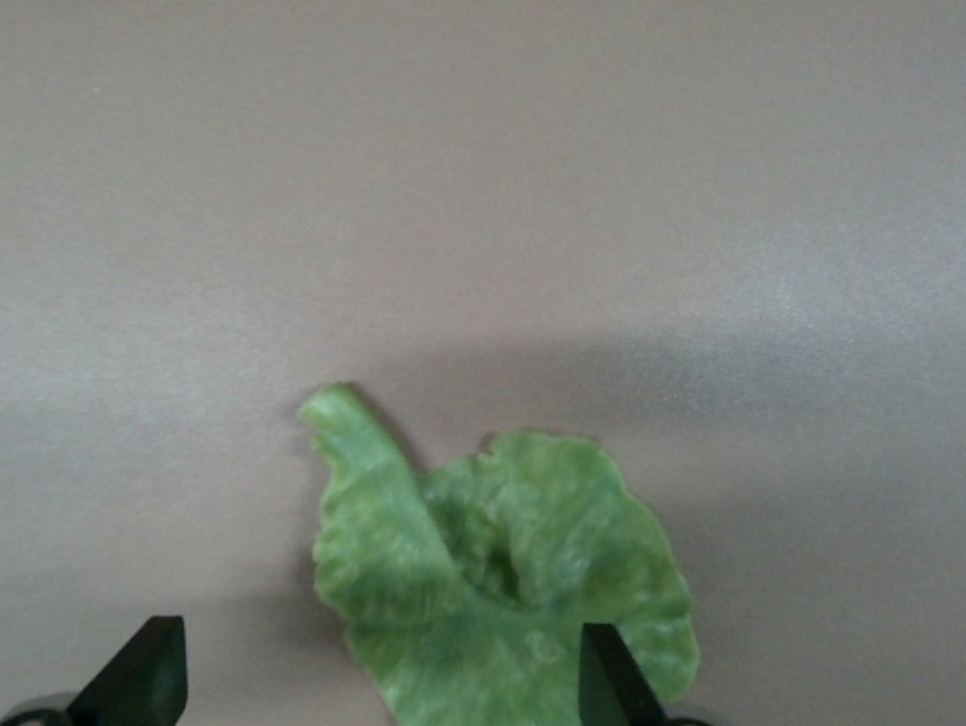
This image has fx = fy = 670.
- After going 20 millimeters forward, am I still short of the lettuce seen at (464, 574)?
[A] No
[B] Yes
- [B] Yes
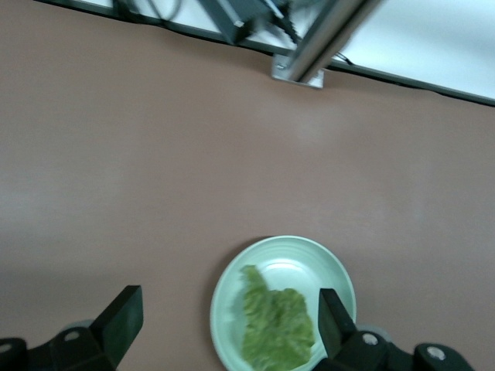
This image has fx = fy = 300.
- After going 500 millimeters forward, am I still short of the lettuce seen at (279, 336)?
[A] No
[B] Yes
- [A] No
